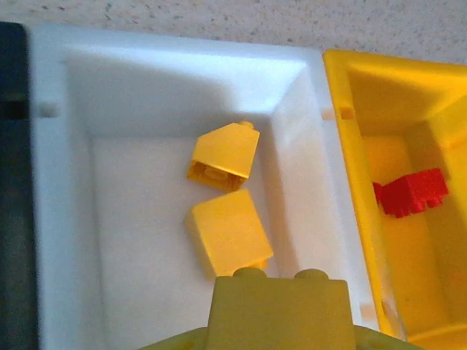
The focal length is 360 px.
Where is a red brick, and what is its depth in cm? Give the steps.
Position in the image: (411, 191)
Opposite edges: (407, 174), (416, 213)
Apparent size = sqrt((416 - 407)^2 + (213 - 174)^2) = 40 px
Physical size: about 2.7 cm
Distance = focal length * physical size / apparent size = 360 * 2.7 / 40 = 24.3 cm
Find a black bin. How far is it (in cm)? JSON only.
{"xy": [1, 226], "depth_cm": 11.3}
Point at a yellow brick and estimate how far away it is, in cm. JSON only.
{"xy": [279, 340], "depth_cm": 7.5}
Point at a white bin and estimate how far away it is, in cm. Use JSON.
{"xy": [58, 180], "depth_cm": 12.1}
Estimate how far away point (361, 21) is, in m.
0.297
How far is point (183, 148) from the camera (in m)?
0.217
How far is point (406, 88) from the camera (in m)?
0.203
